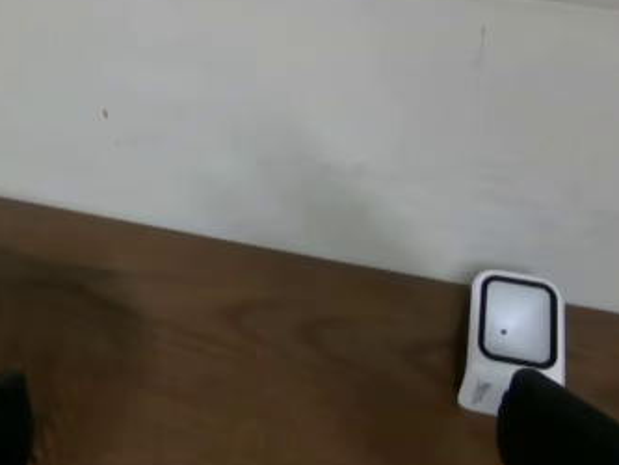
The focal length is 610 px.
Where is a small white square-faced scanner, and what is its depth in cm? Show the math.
Position in the image: (519, 309)
Edges: (469, 339), (564, 350)
Size in pixels = √((564 - 469)² + (350 - 339)²) = 96 px
Real size ≈ 8.6 cm
Distance = focal length × real size / size in pixels = 610 × 8.6 / 96 = 54.6 cm
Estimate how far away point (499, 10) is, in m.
0.477
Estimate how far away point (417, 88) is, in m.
0.542
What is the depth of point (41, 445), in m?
0.571
